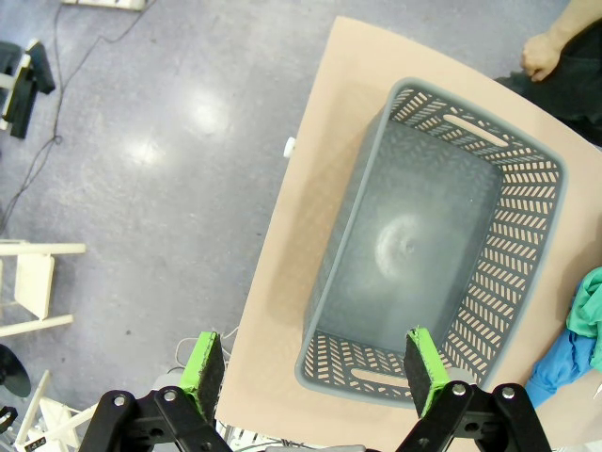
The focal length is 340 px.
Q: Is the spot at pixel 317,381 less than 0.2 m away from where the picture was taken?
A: nope
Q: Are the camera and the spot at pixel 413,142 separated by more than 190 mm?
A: yep
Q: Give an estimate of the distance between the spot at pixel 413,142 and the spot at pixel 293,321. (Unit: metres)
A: approx. 0.271 m
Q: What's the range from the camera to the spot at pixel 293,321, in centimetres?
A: approx. 42.8 cm
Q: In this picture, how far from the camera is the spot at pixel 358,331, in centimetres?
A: approx. 42.9 cm
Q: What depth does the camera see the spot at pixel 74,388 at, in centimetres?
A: approx. 136.7 cm
